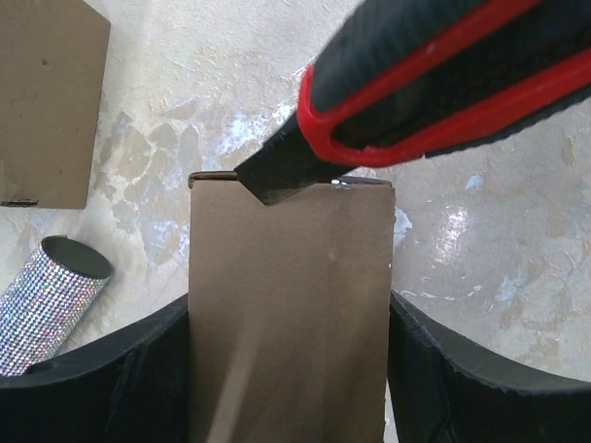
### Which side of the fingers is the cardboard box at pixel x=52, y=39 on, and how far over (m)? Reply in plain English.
Measured sideways from the fingers, the position of the cardboard box at pixel x=52, y=39 is 0.12 m left.

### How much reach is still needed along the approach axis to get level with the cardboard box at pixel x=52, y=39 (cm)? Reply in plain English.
The approach-axis offset between the TCP and the cardboard box at pixel x=52, y=39 is 11 cm.

